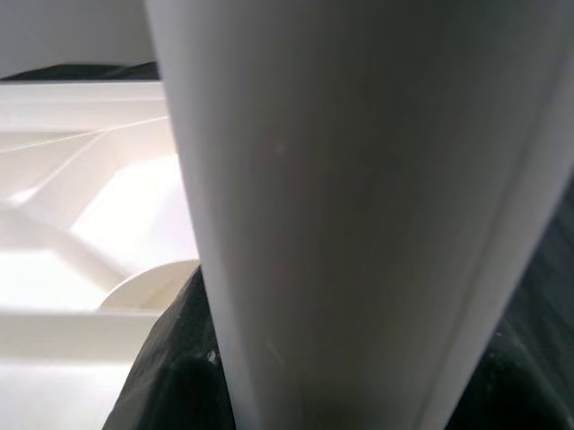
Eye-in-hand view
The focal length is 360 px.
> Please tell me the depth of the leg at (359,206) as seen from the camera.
5 cm
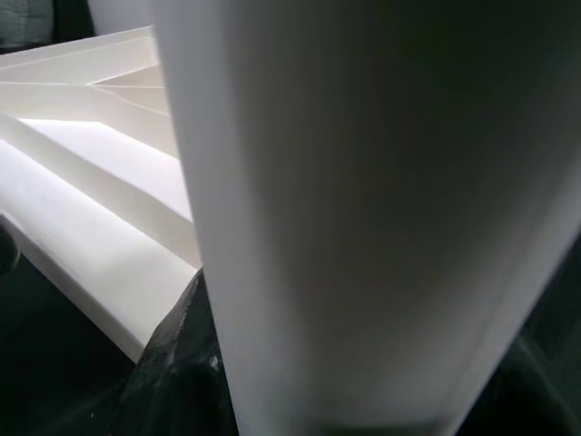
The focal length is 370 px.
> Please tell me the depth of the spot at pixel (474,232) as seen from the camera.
5 cm
